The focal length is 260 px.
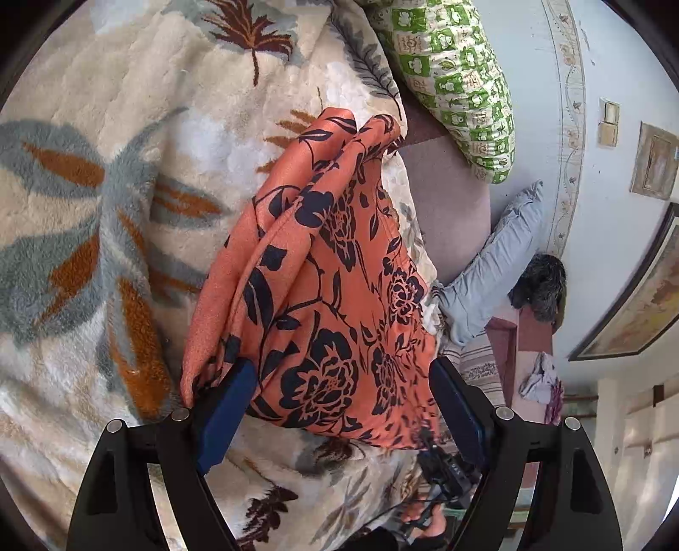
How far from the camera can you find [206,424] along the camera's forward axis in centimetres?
6.7

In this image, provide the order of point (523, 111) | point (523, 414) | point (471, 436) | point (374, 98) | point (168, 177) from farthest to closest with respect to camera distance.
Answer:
1. point (523, 414)
2. point (523, 111)
3. point (374, 98)
4. point (168, 177)
5. point (471, 436)

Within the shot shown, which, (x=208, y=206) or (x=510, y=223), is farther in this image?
(x=510, y=223)

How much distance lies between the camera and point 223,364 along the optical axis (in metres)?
0.097

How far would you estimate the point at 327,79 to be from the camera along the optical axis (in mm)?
211

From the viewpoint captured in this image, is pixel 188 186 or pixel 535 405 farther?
pixel 535 405

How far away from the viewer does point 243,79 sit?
125 mm

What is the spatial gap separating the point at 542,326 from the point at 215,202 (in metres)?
1.267

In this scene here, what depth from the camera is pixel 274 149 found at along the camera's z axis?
0.161m

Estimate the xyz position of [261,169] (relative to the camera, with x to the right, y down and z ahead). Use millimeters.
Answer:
(-53, -78, 153)

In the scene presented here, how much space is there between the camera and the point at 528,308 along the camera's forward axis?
3.073ft

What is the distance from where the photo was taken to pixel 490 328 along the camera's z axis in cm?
95.3

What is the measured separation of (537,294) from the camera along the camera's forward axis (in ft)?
2.693

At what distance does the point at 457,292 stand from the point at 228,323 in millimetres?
651

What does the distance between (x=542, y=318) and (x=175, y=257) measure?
1228 millimetres

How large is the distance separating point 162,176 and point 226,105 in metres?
0.063

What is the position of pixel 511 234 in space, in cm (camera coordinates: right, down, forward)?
(48.8, -15.9, 63.7)

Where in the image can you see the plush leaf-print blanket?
(106, 212)

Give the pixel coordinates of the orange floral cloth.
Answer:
(323,271)
